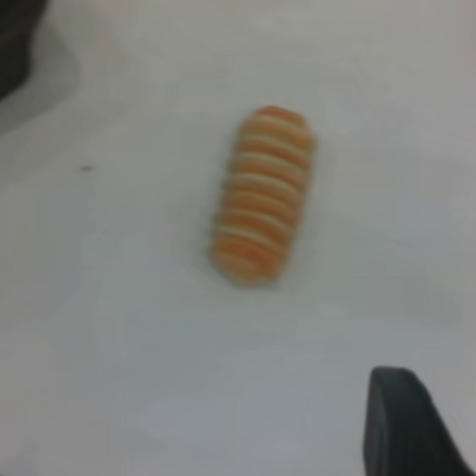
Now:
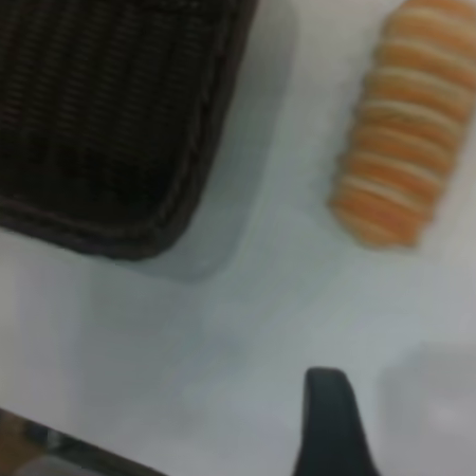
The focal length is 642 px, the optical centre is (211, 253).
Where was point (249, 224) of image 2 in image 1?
[144, 276]
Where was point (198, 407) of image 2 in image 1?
[103, 431]
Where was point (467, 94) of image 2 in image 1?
[301, 171]
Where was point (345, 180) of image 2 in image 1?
[220, 229]
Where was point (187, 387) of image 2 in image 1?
[93, 414]
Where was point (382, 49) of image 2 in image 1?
[240, 143]
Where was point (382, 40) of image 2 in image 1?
[240, 138]
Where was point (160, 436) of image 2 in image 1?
[68, 461]
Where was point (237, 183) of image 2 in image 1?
[133, 245]
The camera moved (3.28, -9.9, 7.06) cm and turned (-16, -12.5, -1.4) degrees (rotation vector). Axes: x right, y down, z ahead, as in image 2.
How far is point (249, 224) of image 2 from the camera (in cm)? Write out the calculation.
In image 1: (144, 276)
Lens distortion: small
With the camera's turn undone = (144, 276) rotated by (16, 12.5, 1.4) degrees = (287, 93)
Parallax in y = 93 - 224 = -131 px
Pixels from centre = 93 - 253 = -160 px
Depth = (focal length × move down - pixels from centre × move ahead) / parallax = (642 × (-9.9) - (-160) × 7.06) / (-131) = (-6355.8 - (-1129.6)) / (-131) = -5226.2 / (-131) = 39.9 cm
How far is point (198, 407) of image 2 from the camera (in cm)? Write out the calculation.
In image 1: (103, 431)
Lens distortion: small
With the camera's turn undone = (103, 431) rotated by (16, 12.5, 1.4) degrees = (244, 245)
Parallax in y = 245 - 407 = -162 px
Pixels from centre = 245 - 253 = -8 px
Depth = (focal length × move down - pixels from centre × move ahead) / parallax = (642 × (-9.9) - (-8) × 7.06) / (-162) = (-6355.8 - (-56.48)) / (-162) = -6299.32 / (-162) = 38.9 cm
